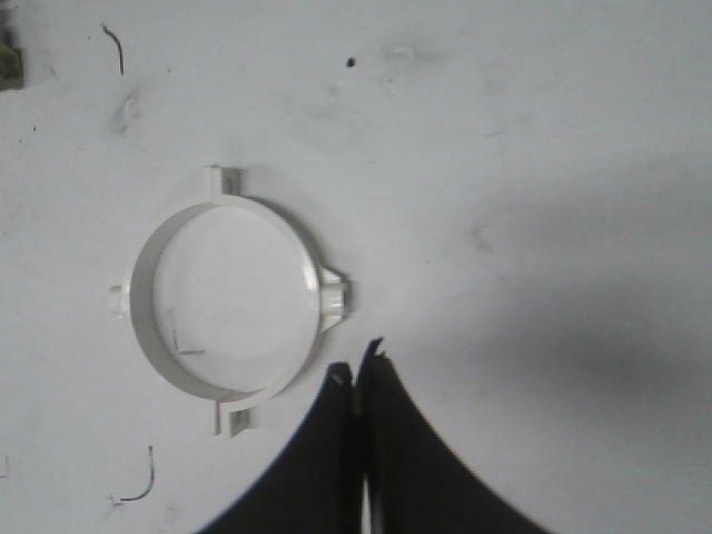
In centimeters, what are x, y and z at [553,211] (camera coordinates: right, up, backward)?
(10.1, 2.1, -27.7)

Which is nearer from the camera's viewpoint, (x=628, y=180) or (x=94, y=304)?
(x=628, y=180)

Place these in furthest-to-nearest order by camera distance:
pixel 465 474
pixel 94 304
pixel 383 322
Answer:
1. pixel 94 304
2. pixel 383 322
3. pixel 465 474

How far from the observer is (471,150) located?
0.938 feet

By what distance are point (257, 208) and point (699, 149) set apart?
22.0 centimetres

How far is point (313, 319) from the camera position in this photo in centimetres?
30.2

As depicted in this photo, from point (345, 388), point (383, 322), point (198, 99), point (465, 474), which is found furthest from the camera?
point (198, 99)

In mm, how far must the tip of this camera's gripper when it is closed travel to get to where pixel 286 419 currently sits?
211

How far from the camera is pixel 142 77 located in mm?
334

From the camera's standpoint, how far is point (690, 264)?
0.262m

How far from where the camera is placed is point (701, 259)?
261 millimetres

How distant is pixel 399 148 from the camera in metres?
0.295

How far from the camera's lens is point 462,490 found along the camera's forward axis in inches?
2.72

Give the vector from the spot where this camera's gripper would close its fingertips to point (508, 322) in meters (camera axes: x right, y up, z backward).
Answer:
(0.078, -0.003, -0.167)

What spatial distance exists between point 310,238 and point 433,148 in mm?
84

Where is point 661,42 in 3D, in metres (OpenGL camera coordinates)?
(0.147, 0.100, -0.263)

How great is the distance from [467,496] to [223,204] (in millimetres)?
259

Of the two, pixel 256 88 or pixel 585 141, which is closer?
pixel 585 141

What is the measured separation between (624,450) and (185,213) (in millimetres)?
261

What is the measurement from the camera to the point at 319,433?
8.4 cm

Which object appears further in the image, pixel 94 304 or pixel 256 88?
pixel 94 304

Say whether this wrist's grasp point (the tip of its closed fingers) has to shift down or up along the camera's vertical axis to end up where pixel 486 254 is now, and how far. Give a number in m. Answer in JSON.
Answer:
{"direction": "up", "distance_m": 0.032}

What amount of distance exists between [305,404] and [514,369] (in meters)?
0.117

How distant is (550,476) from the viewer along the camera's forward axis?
11.01 inches

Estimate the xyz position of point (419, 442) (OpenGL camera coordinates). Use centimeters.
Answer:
(1.0, -2.8, -8.1)

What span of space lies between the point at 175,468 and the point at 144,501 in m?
0.031

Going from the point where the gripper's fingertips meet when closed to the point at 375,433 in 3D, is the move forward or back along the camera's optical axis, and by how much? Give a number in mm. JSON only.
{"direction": "back", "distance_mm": 31}
